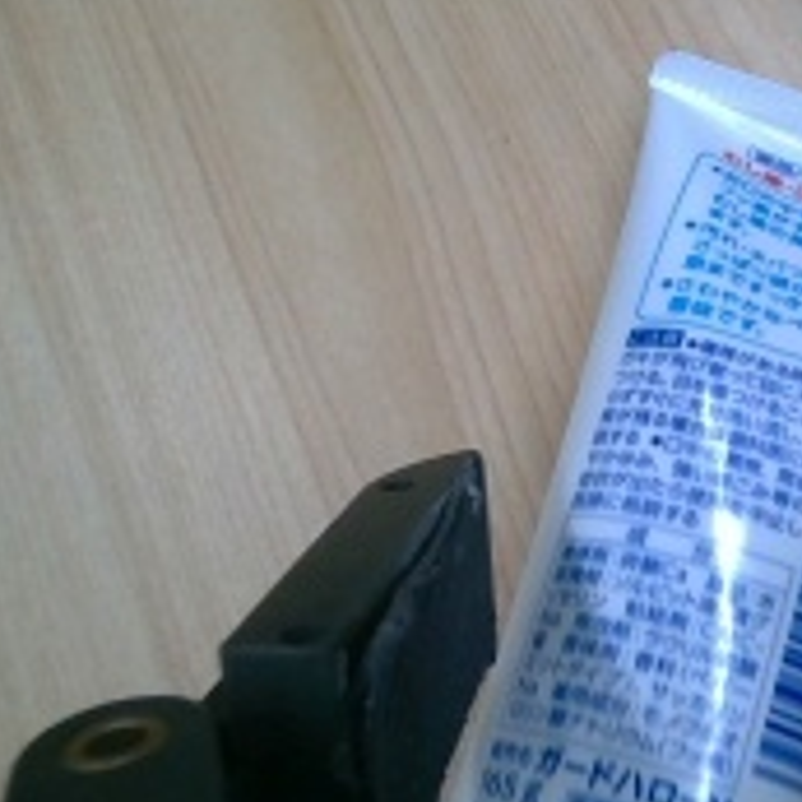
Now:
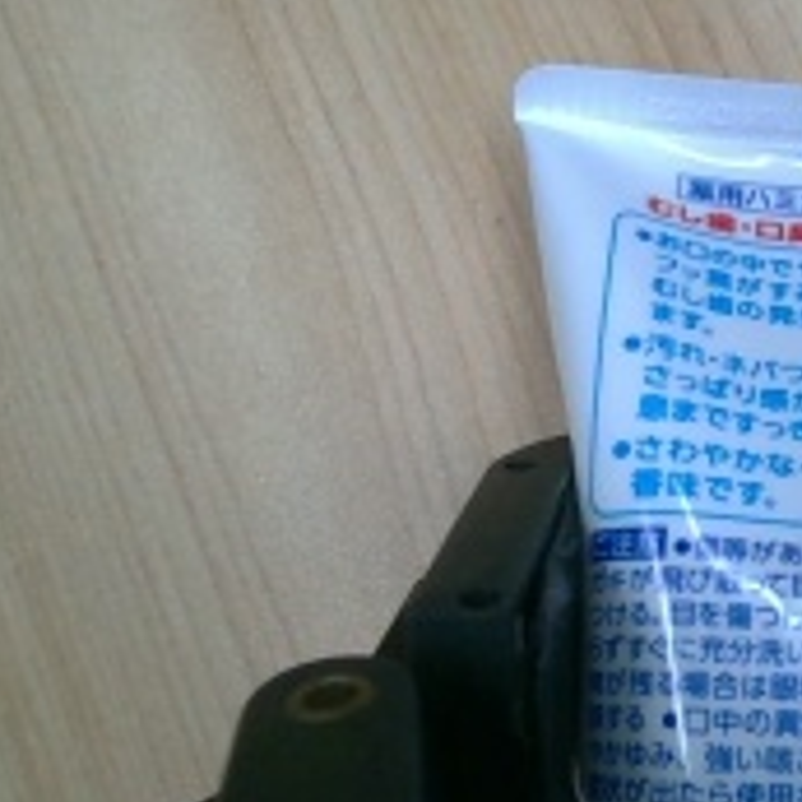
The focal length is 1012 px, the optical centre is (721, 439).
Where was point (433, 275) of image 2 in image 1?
[456, 177]
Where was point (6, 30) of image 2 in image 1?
[139, 11]
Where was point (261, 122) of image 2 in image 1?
[329, 74]
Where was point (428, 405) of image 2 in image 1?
[452, 265]
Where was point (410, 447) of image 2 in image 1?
[437, 294]
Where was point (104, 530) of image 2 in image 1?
[197, 356]
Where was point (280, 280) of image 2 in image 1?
[340, 180]
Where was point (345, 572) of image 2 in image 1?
[386, 383]
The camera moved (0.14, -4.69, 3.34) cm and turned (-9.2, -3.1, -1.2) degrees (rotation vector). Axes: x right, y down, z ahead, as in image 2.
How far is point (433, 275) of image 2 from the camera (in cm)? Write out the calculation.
In image 1: (456, 177)
Lens distortion: small
With the camera's turn undone = (456, 177) rotated by (9.2, 3.1, 1.2) degrees = (508, -6)
Disparity in y = -6 - 275 = -281 px
Pixels from centre = -6 - 439 = -445 px
Depth = (focal length * move down - pixels from centre * move ahead) / disparity = (1012 * (-4.69) - (-445) * 3.34) / (-281) = (-4746.28 - (-1486.3)) / (-281) = -3259.98 / (-281) = 11.6 cm
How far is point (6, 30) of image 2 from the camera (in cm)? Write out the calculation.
In image 1: (139, 11)
Lens distortion: too large to triangulate
Estimated depth: about 11.7 cm
